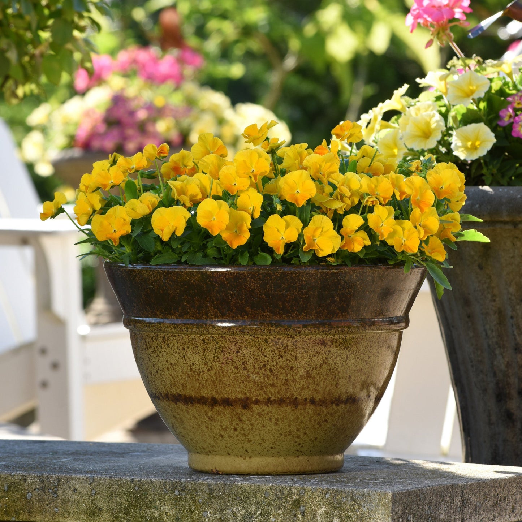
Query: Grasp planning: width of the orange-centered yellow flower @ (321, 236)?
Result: 0.04 m
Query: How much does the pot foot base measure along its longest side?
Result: 0.16 m
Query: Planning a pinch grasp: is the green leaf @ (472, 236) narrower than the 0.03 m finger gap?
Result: Yes
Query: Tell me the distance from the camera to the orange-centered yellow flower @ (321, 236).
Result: 1.22 m
